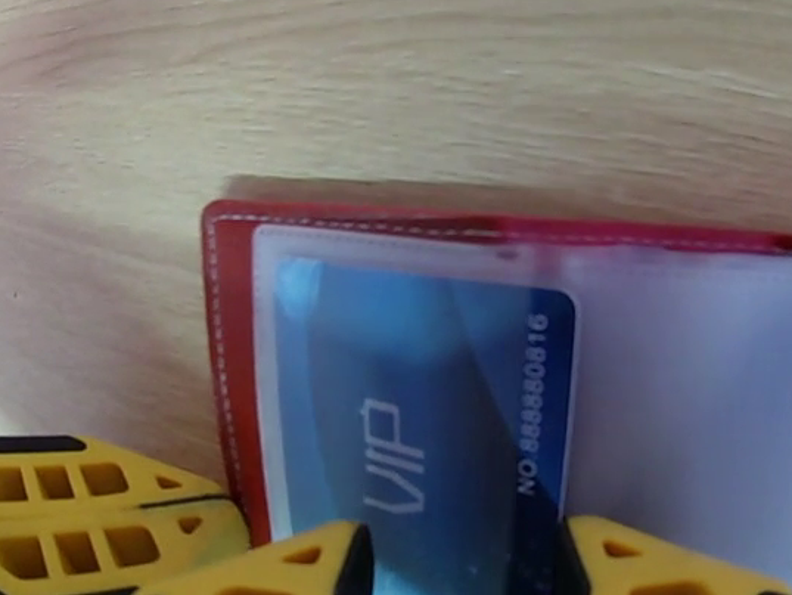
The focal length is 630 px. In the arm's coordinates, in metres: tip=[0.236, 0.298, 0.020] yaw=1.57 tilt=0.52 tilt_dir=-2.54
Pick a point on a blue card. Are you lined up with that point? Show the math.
Blue card: at (426, 386)
Where the gripper would land: (470, 544)
Offset right in the picture ≈ -0.007 m
Offset up in the picture ≈ 0.026 m
Picture right, in the arm's axes = (cos(yaw), sin(yaw)) = (cos(1.57), sin(1.57)) = (0.001, 1.000)
Picture up, in the arm's axes = (-sin(yaw), cos(yaw)) = (-1.000, 0.001)
Move = offset right × picture right + offset up × picture up = -0.007 × (0.001, 1.000) + 0.026 × (-1.000, 0.001) = (-0.026, -0.007) m
Goal = tip + move = (0.236, 0.298) + (-0.026, -0.007) = (0.210, 0.291) m
Distance to move = √((-0.026)² + (-0.007)²) = 0.027 m
Lined up (within 0.02 m)? 0.027 ≥ 0.02, so no
